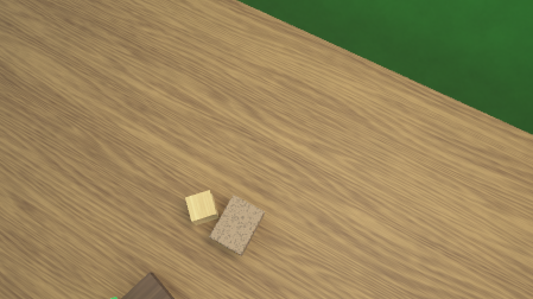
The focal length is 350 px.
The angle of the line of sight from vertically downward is 21°.
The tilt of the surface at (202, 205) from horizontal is 0°.
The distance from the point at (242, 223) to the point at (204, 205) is 0.051 m.
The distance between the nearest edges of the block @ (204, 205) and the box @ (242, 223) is 0.005 m.
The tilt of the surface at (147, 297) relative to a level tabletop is 0°.
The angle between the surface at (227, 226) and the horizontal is 0°.
